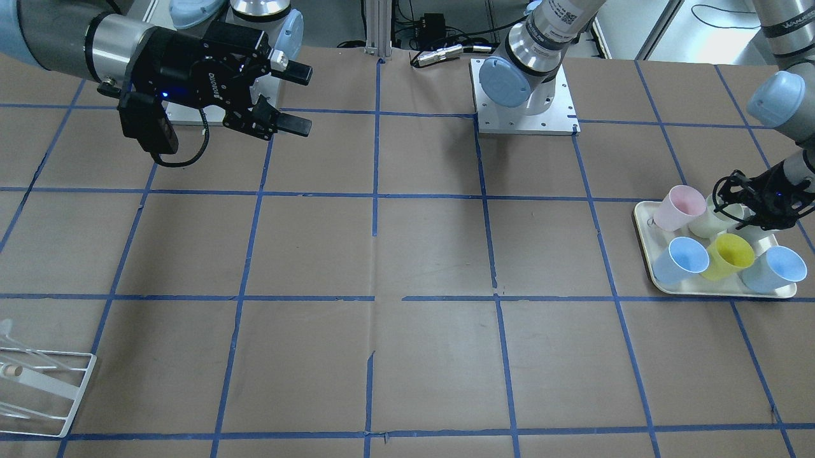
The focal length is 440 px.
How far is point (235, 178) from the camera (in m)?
0.98
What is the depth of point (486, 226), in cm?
94.5
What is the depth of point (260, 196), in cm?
95.2
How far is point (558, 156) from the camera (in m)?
1.05
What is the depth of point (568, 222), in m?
0.96
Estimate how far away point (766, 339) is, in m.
0.85
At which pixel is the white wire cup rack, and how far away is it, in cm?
(40, 390), 73.3 cm
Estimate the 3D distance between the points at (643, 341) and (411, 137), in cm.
65.0
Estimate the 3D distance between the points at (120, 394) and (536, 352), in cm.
72.4
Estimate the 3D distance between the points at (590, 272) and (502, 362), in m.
0.27
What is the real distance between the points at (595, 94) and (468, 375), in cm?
81.1
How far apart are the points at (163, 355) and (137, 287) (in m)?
0.15
